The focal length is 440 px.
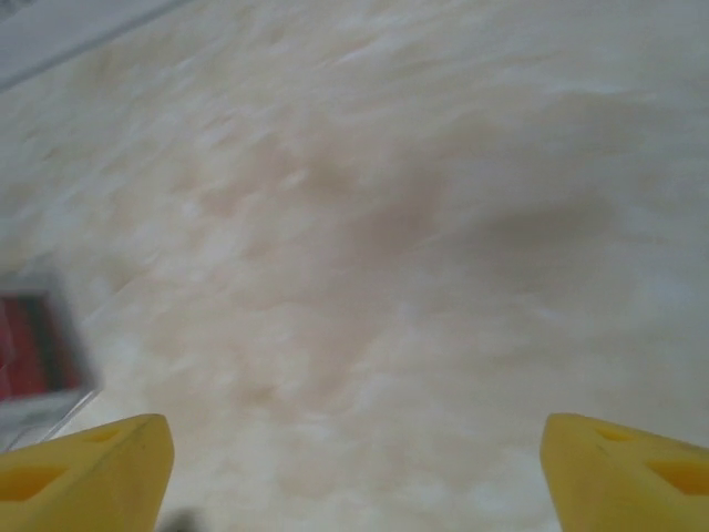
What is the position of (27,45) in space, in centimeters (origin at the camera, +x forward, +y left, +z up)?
(44.0, 33.4, 22.9)

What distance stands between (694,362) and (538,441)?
0.068 meters

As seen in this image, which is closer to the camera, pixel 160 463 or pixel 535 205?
pixel 160 463

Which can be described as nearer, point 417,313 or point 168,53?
point 417,313

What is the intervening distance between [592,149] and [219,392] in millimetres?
234

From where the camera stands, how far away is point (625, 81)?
218mm

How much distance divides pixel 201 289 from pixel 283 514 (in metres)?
0.138

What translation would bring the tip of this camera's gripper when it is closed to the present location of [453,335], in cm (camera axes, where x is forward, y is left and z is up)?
(11.5, -4.7, 0.4)

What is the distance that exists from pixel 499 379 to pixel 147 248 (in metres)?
0.242

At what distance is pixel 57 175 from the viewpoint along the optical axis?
368 millimetres

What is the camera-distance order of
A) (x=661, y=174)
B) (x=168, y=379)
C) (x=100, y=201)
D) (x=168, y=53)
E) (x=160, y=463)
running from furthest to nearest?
(x=168, y=53) → (x=100, y=201) → (x=168, y=379) → (x=661, y=174) → (x=160, y=463)

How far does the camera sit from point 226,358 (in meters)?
0.250

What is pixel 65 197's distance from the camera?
35.3 centimetres

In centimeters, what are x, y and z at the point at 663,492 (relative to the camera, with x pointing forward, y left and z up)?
(6.0, -4.3, -3.1)

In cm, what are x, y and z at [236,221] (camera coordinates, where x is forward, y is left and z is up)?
(28.0, 7.6, 3.2)

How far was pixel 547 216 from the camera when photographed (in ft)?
0.692

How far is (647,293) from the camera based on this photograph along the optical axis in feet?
0.608

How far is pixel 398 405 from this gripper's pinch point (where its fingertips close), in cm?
11.9

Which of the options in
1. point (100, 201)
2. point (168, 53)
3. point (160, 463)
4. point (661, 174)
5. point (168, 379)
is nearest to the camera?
point (160, 463)

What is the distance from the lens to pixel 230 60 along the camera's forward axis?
0.333m

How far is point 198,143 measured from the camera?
31.6 cm

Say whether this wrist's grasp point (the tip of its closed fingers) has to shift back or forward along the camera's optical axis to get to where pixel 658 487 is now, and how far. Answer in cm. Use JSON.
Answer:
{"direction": "back", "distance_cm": 3.1}

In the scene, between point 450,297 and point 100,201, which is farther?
point 100,201

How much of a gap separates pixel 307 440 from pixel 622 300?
16.0 centimetres

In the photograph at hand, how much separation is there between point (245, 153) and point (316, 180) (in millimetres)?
63

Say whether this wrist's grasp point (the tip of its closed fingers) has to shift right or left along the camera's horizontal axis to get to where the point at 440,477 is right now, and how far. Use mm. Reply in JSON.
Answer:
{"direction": "right", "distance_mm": 37}

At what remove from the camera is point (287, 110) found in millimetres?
295
